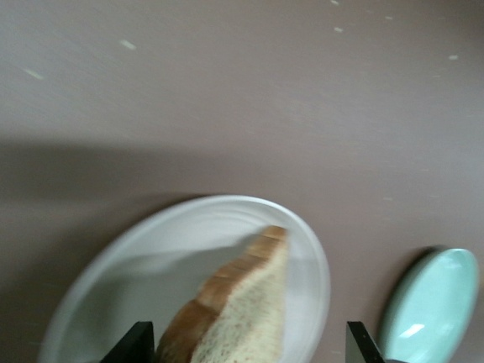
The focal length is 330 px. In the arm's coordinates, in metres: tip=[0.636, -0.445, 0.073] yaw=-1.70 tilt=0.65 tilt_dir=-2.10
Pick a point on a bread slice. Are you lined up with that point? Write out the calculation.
Bread slice: at (219, 349)
Where the gripper would land if lowered straight down: (246, 323)
Offset right in the image ≈ -0.019 m
Offset up in the image ≈ 0.001 m
Image right, in the arm's axes = (cos(yaw), sin(yaw)) = (cos(-1.70), sin(-1.70)) = (-0.129, -0.992)
Image up, in the arm's axes = (-sin(yaw), cos(yaw)) = (0.992, -0.129)
Move = offset right × image right + offset up × image up = -0.019 × (-0.129, -0.992) + 0.001 × (0.992, -0.129) = (0.003, 0.019) m
Target = tip + move = (0.636, -0.445) + (0.003, 0.019) = (0.639, -0.426) m
Distance to move = √(0.003² + 0.019²) = 0.019 m
Lined up (within 0.02 m)? 0.019 < 0.02, so yes
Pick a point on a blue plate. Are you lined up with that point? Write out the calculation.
Blue plate: at (428, 314)
Where the gripper would land if lowered straight down: (246, 323)
Offset right in the image ≈ 0.336 m
Offset up in the image ≈ -0.190 m, after correcting for the viewing angle (in raw pixels, the point is above the landing spot)
Image right, in the arm's axes = (cos(yaw), sin(yaw)) = (cos(-1.70), sin(-1.70)) = (-0.129, -0.992)
Image up, in the arm's axes = (-sin(yaw), cos(yaw)) = (0.992, -0.129)
Move = offset right × image right + offset up × image up = 0.336 × (-0.129, -0.992) + (-0.190) × (0.992, -0.129) = (-0.232, -0.309) m
Target = tip + move = (0.636, -0.445) + (-0.232, -0.309) = (0.404, -0.754) m
Distance to move = √((-0.232)² + (-0.309)²) = 0.386 m
Lined up (within 0.02 m)? 0.386 ≥ 0.02, so no
